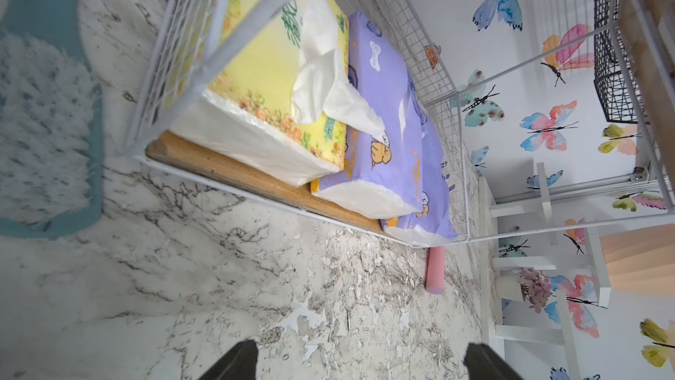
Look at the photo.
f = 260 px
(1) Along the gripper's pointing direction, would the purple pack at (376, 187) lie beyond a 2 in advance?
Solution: yes
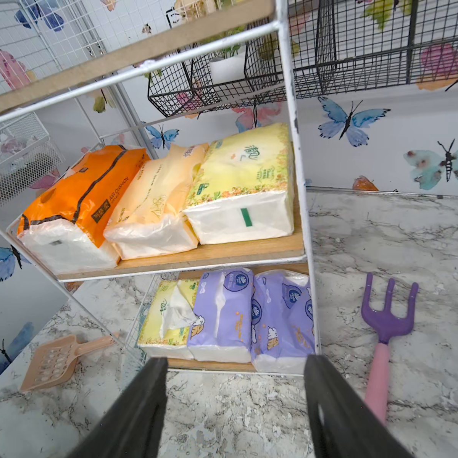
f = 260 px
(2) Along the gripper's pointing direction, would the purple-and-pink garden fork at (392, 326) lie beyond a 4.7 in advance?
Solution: yes
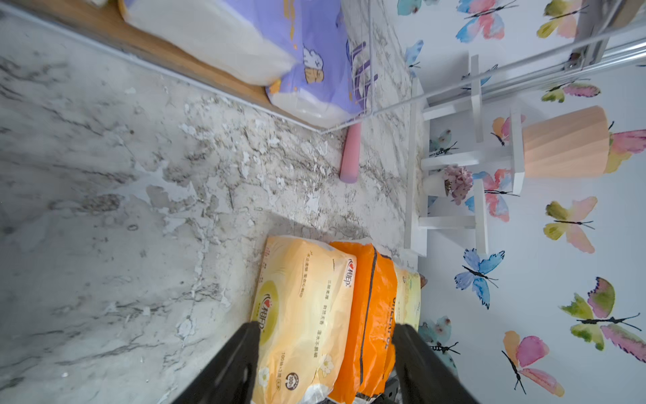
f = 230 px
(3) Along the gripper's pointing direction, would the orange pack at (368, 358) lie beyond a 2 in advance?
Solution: yes
